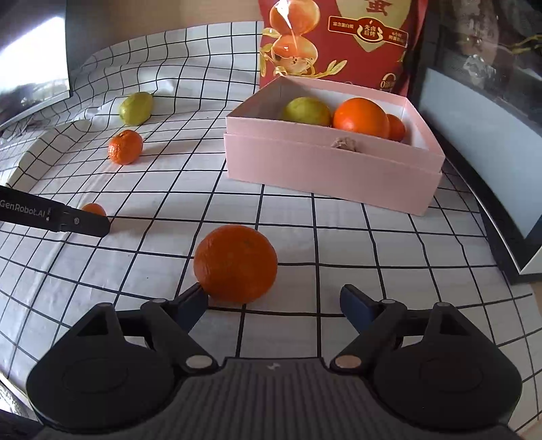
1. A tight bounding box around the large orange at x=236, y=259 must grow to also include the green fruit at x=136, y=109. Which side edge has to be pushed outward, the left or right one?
left
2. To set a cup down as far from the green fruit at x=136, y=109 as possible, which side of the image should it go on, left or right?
right
